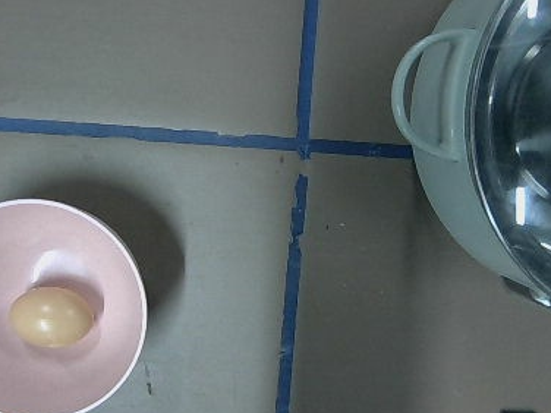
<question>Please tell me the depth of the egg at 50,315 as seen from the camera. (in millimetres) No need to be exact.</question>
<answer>470 millimeters</answer>
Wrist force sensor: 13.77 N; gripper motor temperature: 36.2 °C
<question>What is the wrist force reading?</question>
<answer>13.77 N</answer>
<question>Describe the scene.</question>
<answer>A pink bowl holding a tan egg sits at the lower left, and a pale green pot with a clear lid is at the upper right. They rest on a gray surface divided by crossing strips of blue tape.</answer>
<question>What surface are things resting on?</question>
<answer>A gray surface marked with blue tape</answer>
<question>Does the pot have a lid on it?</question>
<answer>Yes, the pot is covered with a clear lid.</answer>
